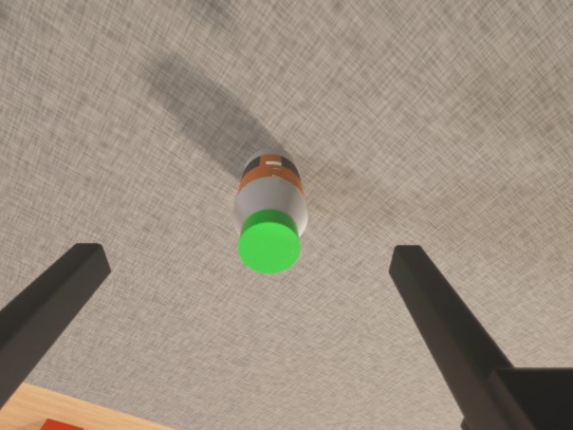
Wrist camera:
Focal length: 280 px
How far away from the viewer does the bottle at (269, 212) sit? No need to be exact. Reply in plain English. The camera is 0.14 m from the bottle at (269, 212).
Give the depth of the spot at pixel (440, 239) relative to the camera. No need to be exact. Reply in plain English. It's 0.26 m away.
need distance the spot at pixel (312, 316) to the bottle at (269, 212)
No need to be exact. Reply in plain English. Straight line: 0.20 m.
